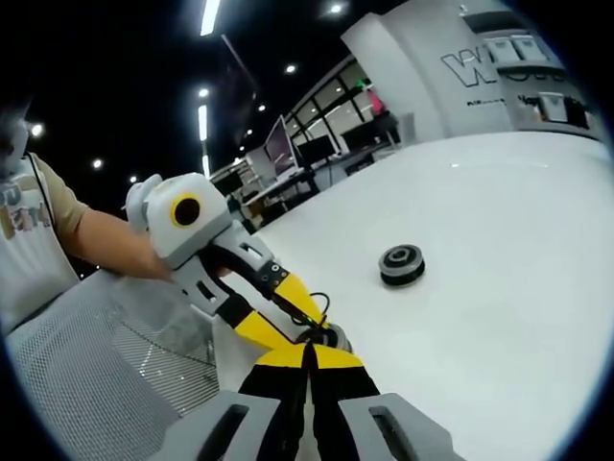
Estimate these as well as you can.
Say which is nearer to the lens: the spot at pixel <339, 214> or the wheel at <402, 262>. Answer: The wheel at <402, 262>.
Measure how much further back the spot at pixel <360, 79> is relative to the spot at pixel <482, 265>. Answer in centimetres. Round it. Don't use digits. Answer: Two hundred thirty-one centimetres.
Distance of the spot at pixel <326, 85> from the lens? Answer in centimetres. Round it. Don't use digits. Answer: Two hundred ninety-seven centimetres.
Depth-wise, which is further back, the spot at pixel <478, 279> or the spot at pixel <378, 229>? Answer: The spot at pixel <378, 229>.
